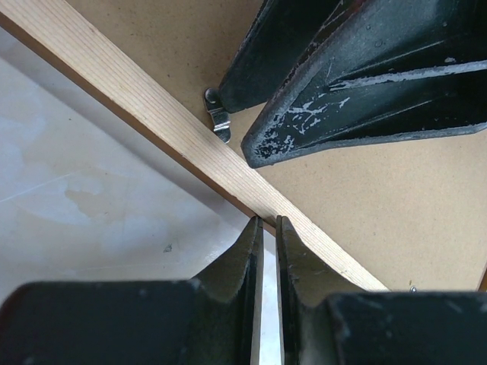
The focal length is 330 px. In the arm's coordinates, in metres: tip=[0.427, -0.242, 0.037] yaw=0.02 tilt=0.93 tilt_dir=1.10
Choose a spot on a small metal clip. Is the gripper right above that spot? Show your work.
Small metal clip: pixel (215, 109)
Going straight down, the gripper lands at: (269, 225)
Gap right in the image ≈ -0.024 m
Gap up in the image ≈ 0.049 m
Image right, in the arm's axes = (cos(yaw), sin(yaw)) = (cos(0.02), sin(0.02)) = (1.000, 0.020)
Image up, in the arm's axes = (-sin(yaw), cos(yaw)) = (-0.020, 1.000)
Move = gap right × image right + gap up × image up = -0.024 × (1.000, 0.020) + 0.049 × (-0.020, 1.000) = (-0.025, 0.049) m
Goal = tip + move = (0.427, -0.242) + (-0.025, 0.049) = (0.402, -0.193) m
Length of the move = √((-0.025)² + 0.049²) = 0.055 m
Lined up (within 0.02 m)? 0.055 ≥ 0.02, so no
